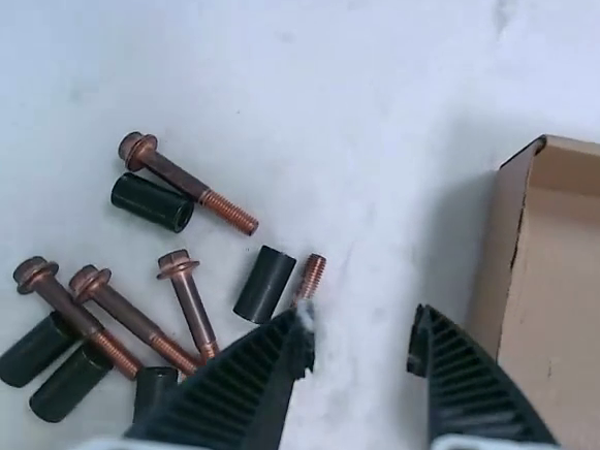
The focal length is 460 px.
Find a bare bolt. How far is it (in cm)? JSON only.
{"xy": [176, 264], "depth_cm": 21.2}
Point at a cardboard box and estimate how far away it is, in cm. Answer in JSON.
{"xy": [565, 308], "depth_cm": 21.8}
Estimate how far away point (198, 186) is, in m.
0.218
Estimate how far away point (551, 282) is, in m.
0.219
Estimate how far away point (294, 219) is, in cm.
22.6
